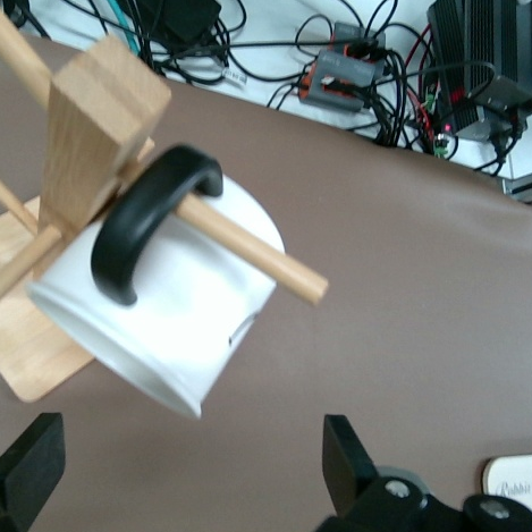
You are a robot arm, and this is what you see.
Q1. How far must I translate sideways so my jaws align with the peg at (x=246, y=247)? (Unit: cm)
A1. Something like 1.9 cm right.

